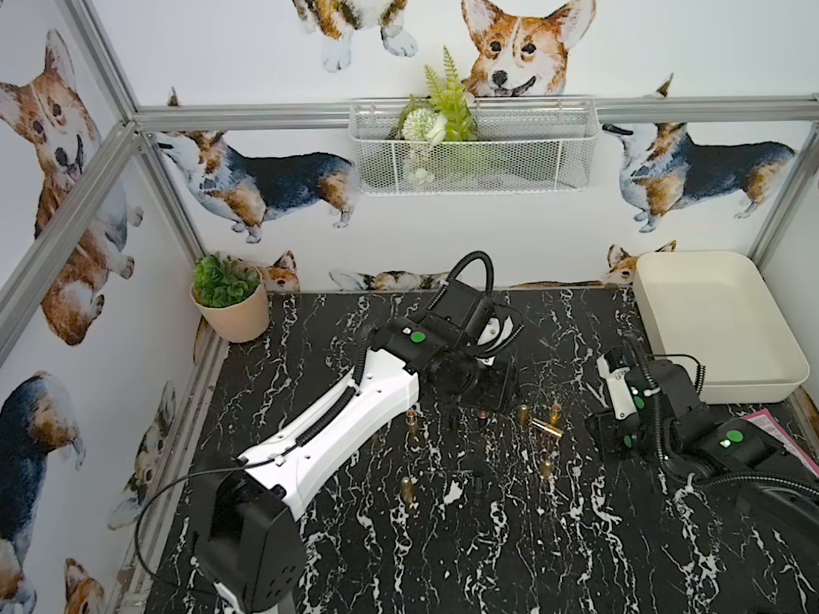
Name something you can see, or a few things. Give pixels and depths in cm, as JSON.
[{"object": "potted green plant", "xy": [231, 292], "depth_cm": 105.1}, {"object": "fern and white flower", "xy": [437, 123], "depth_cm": 82.9}, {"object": "white wire basket", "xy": [418, 144], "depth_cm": 85.9}]
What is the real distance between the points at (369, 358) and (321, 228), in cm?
65.7
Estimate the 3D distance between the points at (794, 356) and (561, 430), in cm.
46.3
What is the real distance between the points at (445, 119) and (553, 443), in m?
0.575
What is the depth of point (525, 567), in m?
0.859
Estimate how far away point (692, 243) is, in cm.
120.0
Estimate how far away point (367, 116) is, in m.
0.923
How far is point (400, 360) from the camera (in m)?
0.564
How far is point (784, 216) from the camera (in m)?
1.106
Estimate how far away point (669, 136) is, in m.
1.010
